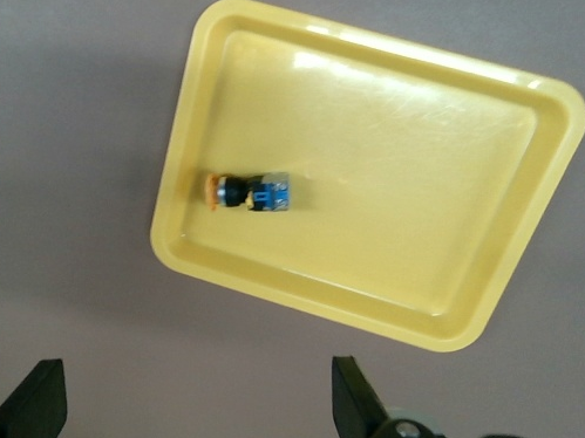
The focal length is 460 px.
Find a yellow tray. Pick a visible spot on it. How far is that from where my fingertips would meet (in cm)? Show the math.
Where the fingertips would meet: pixel (199, 366), depth ≈ 16.4 cm
Yellow tray: pixel (426, 157), depth ≈ 41.6 cm
Forward = object depth - fingertip depth = 41.6 - 16.4 = 25.2 cm
Right of the fingertips ≈ 19.2 cm
Down from the fingertips ≈ -10.0 cm
Straight-line distance = √(forward² + right² + down²) = √(25.2² + 19.2² + (-10.0)²) = 33.2 cm
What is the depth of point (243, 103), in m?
0.431
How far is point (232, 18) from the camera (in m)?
0.391
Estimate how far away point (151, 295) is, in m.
0.504
